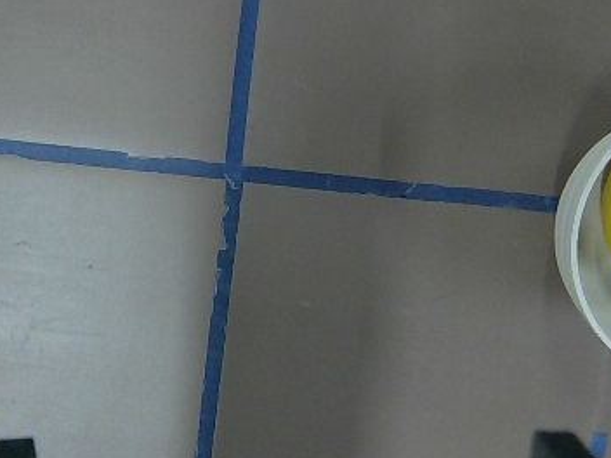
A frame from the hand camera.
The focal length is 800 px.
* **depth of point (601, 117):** 0.492 m
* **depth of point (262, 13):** 0.453 m
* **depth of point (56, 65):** 0.442 m
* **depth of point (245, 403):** 0.493 m
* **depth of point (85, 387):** 0.478 m
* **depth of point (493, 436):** 0.518 m
